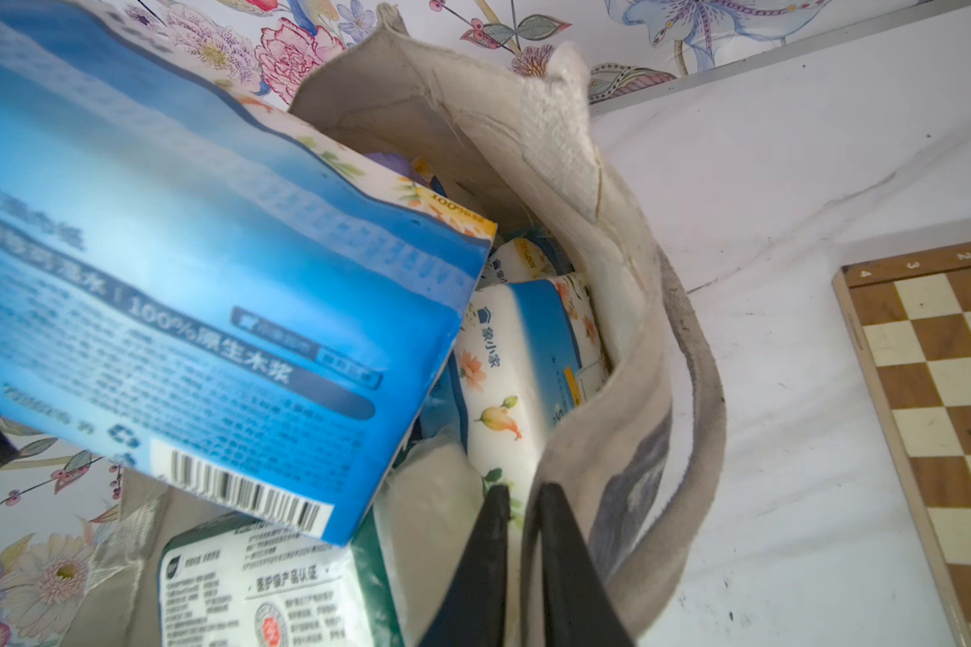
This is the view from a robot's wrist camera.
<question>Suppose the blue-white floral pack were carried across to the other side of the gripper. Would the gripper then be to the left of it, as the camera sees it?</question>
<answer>yes</answer>
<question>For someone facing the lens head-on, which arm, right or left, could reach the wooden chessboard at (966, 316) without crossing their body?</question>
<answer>left</answer>
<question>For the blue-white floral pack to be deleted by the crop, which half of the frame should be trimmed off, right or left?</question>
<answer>left</answer>
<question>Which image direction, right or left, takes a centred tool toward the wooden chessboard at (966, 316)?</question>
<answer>right</answer>
